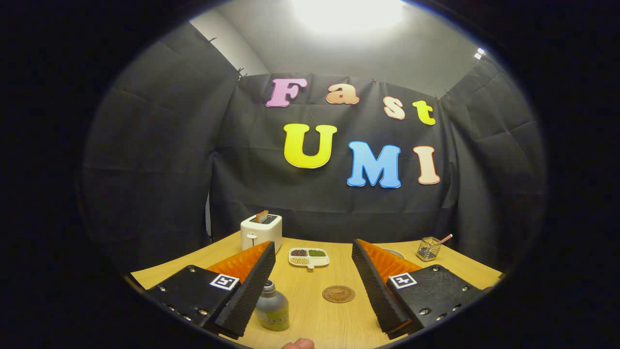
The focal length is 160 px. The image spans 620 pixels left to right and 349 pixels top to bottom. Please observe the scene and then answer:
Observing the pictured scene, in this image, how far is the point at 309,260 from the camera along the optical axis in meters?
0.514

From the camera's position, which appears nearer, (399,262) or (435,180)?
(399,262)

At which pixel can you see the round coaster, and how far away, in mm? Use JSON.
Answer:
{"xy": [338, 293], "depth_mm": 326}

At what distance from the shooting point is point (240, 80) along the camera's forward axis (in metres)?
0.910

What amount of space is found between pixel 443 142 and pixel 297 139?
1016mm

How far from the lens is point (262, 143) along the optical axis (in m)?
0.860

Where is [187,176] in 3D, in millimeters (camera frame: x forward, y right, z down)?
(678, -715, -26)

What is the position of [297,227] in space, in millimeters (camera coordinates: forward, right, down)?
(819, -94, 289)

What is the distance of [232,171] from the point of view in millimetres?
857

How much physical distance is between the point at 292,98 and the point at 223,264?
3.457ft

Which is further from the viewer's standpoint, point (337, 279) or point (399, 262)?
point (337, 279)

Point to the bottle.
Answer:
(271, 308)

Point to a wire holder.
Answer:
(428, 248)

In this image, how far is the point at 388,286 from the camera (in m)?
0.067

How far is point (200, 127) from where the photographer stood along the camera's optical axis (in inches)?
28.34

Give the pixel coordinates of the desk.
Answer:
[315, 315]

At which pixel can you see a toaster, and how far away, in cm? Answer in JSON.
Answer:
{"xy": [261, 230], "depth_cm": 46.8}

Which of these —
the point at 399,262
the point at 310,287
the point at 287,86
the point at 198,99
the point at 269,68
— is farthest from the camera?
the point at 269,68

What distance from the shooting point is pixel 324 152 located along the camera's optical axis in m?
0.851

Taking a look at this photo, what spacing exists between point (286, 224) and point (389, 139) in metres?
0.815

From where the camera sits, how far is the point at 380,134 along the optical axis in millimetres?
853

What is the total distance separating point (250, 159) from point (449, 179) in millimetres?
1277
